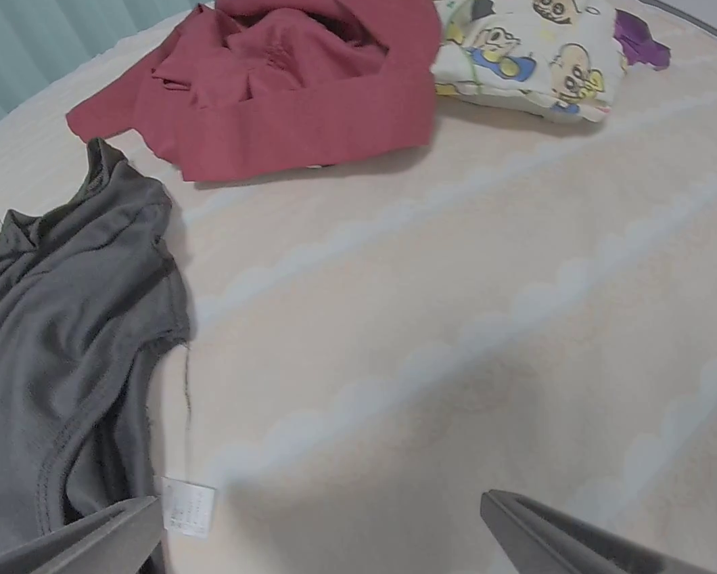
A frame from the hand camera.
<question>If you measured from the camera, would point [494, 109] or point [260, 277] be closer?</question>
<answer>point [260, 277]</answer>
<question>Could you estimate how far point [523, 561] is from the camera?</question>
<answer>6.5 cm</answer>
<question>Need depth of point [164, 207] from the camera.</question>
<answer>18.5 cm</answer>
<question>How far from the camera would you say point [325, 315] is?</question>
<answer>15.0 cm</answer>
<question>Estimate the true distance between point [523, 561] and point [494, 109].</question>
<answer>26.2 cm</answer>
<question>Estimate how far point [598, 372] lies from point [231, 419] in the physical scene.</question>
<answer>14.7 cm</answer>
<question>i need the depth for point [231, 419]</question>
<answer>12.6 cm</answer>
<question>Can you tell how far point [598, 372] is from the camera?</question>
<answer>12.3 cm</answer>
